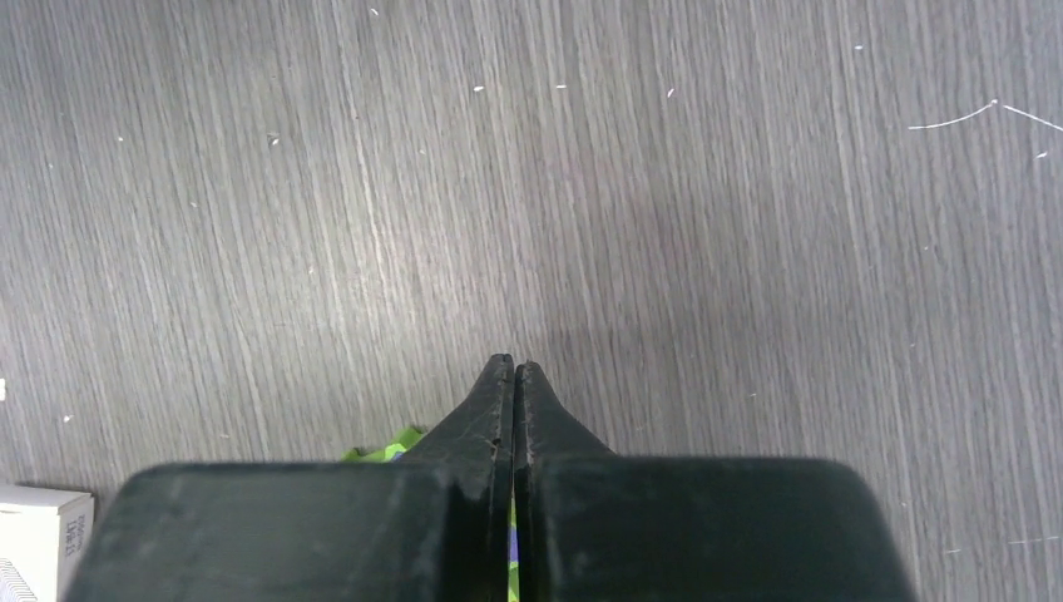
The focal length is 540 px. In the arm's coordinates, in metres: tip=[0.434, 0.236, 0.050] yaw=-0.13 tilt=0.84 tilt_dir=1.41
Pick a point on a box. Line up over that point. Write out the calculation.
Box: at (45, 514)
Spot straight below the gripper: (512, 357)
Error right in the image: about -0.152 m
Error up in the image: about -0.050 m
Image right, in the arm's axes = (cos(yaw), sin(yaw)) = (cos(-0.13), sin(-0.13)) = (0.992, -0.130)
Image up, in the arm's axes = (-sin(yaw), cos(yaw)) = (0.130, 0.992)
Move = error right * image right + error up * image up = -0.152 * (0.992, -0.130) + (-0.050) * (0.130, 0.992) = (-0.157, -0.030) m
Target = tip + move = (0.434, 0.236) + (-0.157, -0.030) = (0.277, 0.206) m
Distance to move = sqrt((-0.157)^2 + (-0.030)^2) = 0.160 m
Already lined up (within 0.02 m)? 0.160 >= 0.02, so no
